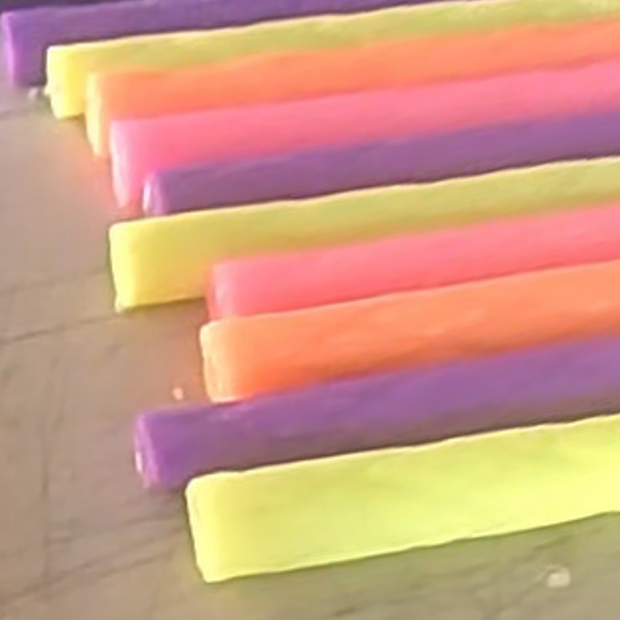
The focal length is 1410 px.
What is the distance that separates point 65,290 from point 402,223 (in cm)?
8.7

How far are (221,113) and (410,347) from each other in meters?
0.10

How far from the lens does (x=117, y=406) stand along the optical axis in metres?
0.34

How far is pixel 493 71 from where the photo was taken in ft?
1.37

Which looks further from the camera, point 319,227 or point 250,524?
point 319,227

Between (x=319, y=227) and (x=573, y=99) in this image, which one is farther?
(x=573, y=99)

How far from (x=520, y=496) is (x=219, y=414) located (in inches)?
2.65

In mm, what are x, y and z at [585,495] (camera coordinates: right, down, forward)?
(60, 41, 314)

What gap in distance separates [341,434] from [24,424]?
7.8 cm

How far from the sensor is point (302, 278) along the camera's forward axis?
0.34 meters

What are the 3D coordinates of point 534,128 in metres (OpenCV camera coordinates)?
(0.060, -0.049, 0.399)

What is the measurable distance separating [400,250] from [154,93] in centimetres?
8.7

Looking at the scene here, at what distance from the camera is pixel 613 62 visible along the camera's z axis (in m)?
0.42

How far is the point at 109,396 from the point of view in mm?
337

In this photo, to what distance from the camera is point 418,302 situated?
338 millimetres

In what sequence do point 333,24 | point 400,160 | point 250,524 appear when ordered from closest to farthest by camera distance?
1. point 250,524
2. point 400,160
3. point 333,24

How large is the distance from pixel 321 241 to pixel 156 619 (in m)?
0.11

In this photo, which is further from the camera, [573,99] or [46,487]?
[573,99]

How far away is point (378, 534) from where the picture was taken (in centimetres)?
29.9

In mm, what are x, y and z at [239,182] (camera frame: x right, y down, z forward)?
(-19, -33, 372)

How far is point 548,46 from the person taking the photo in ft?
1.40

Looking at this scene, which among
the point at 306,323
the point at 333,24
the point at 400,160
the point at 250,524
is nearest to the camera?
the point at 250,524

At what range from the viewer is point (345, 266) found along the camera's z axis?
347 millimetres
